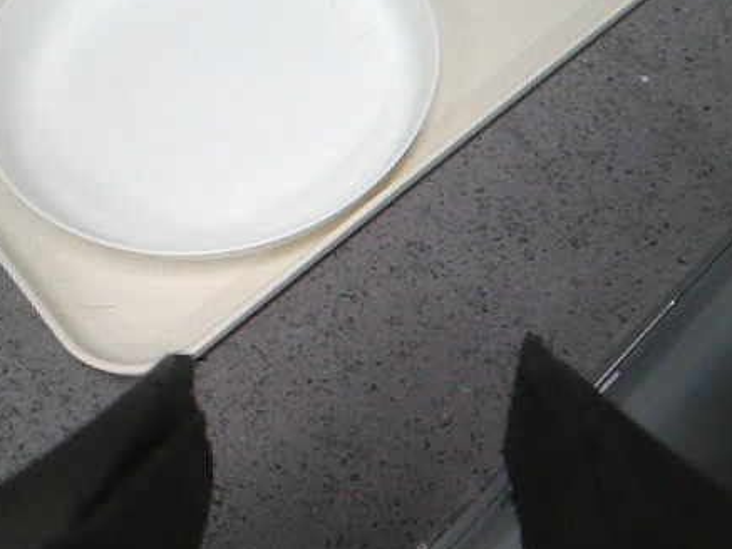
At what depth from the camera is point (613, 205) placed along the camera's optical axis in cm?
31.3

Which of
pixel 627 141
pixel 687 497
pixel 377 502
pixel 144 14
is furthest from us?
pixel 144 14

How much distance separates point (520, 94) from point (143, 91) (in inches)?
6.16

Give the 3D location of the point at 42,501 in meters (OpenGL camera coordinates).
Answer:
(-0.030, -0.021, -0.079)

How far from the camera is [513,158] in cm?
32.4

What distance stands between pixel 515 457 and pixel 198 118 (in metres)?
0.247

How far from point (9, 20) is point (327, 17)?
0.134 meters

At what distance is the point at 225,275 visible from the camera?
30.3cm

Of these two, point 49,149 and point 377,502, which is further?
point 49,149

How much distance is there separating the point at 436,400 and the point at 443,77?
13.9cm

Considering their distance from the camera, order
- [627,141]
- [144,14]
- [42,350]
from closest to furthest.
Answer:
[42,350] < [627,141] < [144,14]

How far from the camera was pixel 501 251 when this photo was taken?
1.004ft

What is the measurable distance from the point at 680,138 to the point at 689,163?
0.012 metres

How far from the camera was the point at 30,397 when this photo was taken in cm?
28.8

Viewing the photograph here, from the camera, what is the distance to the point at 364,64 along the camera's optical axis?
34.1cm

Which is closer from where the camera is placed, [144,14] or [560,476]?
[560,476]

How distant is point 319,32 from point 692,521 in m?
0.305

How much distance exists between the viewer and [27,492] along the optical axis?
8.1cm

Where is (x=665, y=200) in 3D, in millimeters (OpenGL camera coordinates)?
(114, 28, -313)

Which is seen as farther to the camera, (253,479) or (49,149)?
(49,149)

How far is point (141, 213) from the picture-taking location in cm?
31.3

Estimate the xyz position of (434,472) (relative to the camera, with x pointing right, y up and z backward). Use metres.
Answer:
(0.022, -0.064, -0.272)

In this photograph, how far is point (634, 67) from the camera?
1.119 ft
